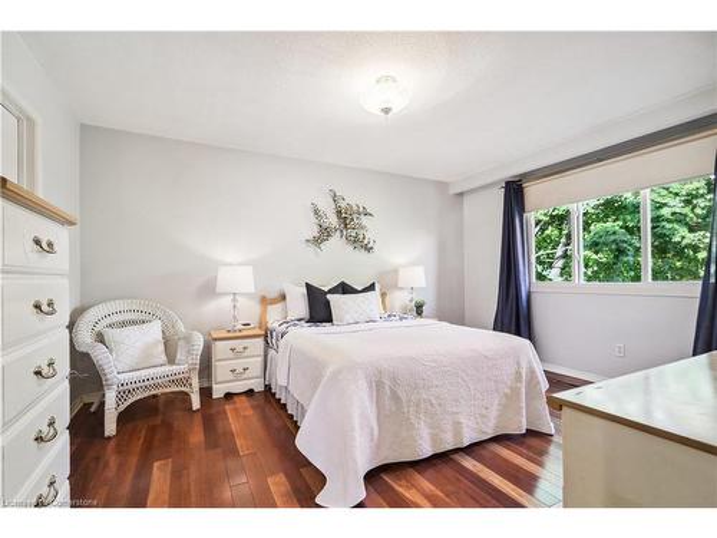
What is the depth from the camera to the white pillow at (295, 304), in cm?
345.7
